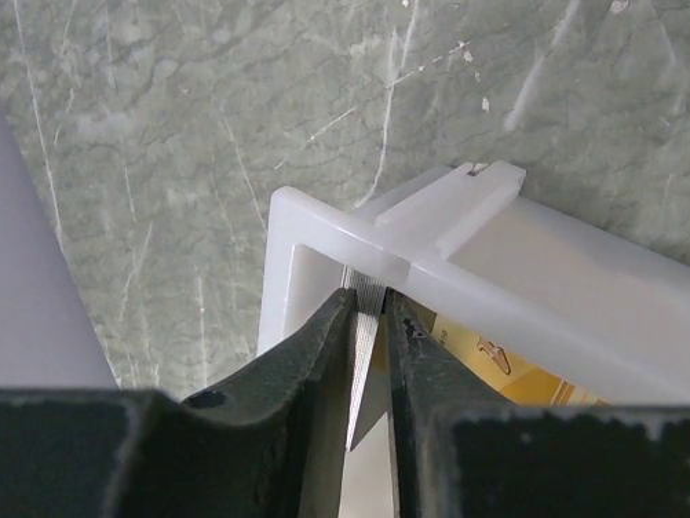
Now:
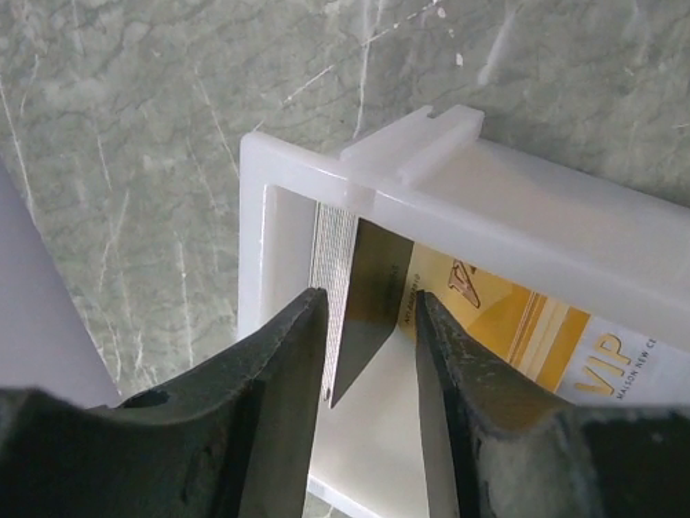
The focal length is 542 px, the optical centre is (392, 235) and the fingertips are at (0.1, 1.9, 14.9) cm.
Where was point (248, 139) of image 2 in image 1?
[279, 196]
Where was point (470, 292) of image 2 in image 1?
[500, 358]
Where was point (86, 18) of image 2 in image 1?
[119, 54]
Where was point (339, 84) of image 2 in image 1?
[362, 125]
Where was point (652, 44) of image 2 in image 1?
[689, 93]
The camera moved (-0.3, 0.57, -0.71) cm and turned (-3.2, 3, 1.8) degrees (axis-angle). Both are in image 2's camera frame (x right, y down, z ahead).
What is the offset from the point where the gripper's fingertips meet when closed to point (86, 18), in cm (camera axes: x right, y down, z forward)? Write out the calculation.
Same point in image 1: (119, 54)
Lens distortion: small
Corrected for the turn = (119, 54) rotated by (3.2, -3, -1.8) degrees = (70, 23)
Shift in x = 70 - 86 = -16 px
Pixels from centre = 70 - 392 = -322 px
Depth = (focal length · move right - pixels from centre · move ahead) / shift = (542 · (-0.3) - (-322) · (-0.71)) / (-16) = (-162.6 - 228.62) / (-16) = -391.22 / (-16) = 24.5 cm
Right of the camera ≈ -14.1 cm
Down from the camera ≈ -9.9 cm
From the fingertips = (right, down, depth) - fingertips = (-14.1, -9.9, 24.5) - (0.1, 1.9, 14.9) = (-14.2, -11.8, 9.6) cm
Between the fingers? no
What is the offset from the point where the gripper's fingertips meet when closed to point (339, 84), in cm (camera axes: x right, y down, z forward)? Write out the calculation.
Same point in image 1: (362, 125)
Lens distortion: small
Corrected for the turn = (362, 125) rotated by (3.2, -3, -1.8) degrees = (329, 94)
Shift in x = 329 - 339 = -10 px
Pixels from centre = 329 - 392 = -63 px
Depth = (focal length · move right - pixels from centre · move ahead) / shift = (542 · (-0.3) - (-63) · (-0.71)) / (-10) = (-162.6 - 44.73) / (-10) = -207.33 / (-10) = 20.7 cm
Right of the camera = (x - centre x) · depth / focal length = (339 - 392) · 20.7 / 542 = -2.0 cm
Down from the camera = (y - centre y) · depth / focal length = (84 - 235) · 20.7 / 542 = -5.8 cm
From the fingertips = (right, down, depth) - fingertips = (-2.0, -5.8, 20.7) - (0.1, 1.9, 14.9) = (-2.1, -7.7, 5.8) cm
Between the fingers? no
